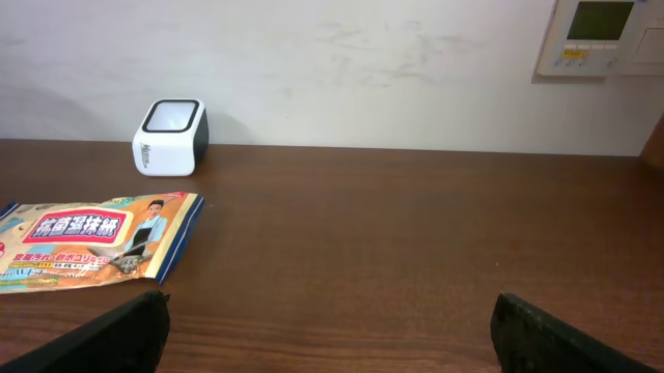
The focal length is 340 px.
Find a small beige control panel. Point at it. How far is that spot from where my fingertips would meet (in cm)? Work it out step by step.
Where the fingertips would meet: pixel (328, 308), depth ≈ 9.5 cm
Small beige control panel: pixel (602, 32), depth ≈ 51.9 cm
Ahead = object depth - fingertip depth = 51.9 - 9.5 = 42.4 cm
Right of the fingertips ≈ 42.5 cm
Down from the fingertips ≈ -27.3 cm
Total distance = √(ahead² + right² + down²) = √(42.4² + 42.5² + (-27.3)²) = 65.9 cm
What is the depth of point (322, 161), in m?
0.58
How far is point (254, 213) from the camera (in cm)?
43.5
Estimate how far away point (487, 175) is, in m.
0.55
